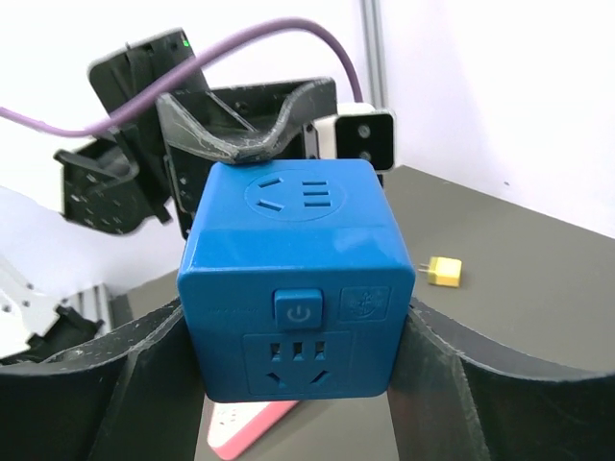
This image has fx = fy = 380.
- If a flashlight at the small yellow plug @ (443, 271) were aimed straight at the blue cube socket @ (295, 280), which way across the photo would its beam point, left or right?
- Left
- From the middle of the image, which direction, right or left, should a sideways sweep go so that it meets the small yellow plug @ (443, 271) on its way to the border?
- Right
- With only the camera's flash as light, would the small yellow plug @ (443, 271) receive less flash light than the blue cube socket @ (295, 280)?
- Yes
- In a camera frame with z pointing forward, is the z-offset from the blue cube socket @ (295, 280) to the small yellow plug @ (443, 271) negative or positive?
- Positive
